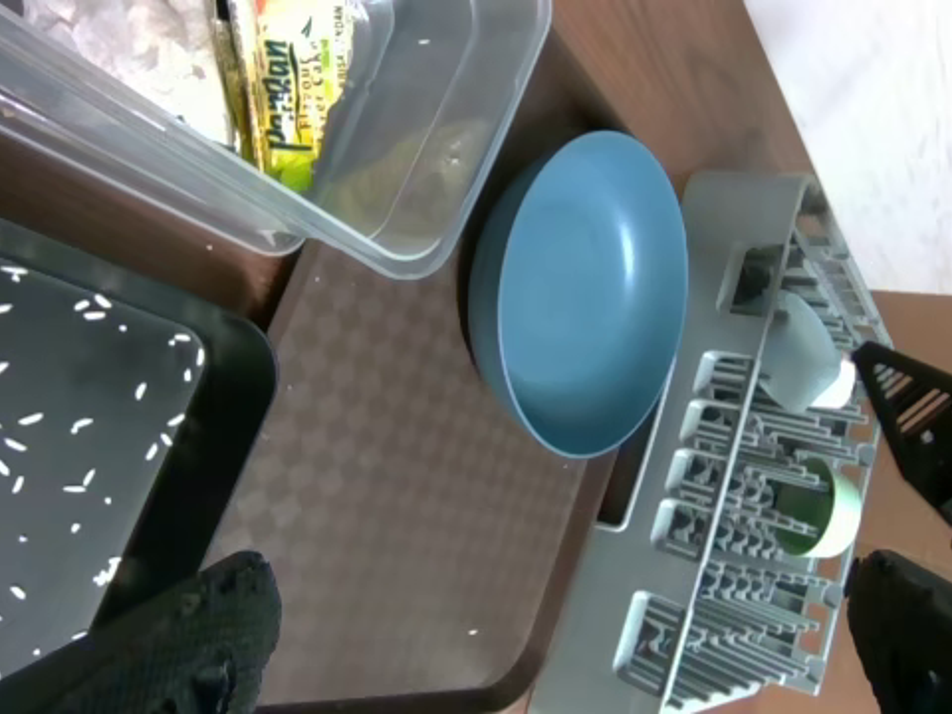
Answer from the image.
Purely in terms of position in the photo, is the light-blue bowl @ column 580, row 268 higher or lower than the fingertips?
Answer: Higher.
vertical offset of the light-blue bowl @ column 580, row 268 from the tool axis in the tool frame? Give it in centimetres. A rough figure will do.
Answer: Down 7 centimetres.
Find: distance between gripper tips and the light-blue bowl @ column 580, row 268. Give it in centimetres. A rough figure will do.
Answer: 37 centimetres.
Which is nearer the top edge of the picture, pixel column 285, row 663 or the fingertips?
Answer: The fingertips.
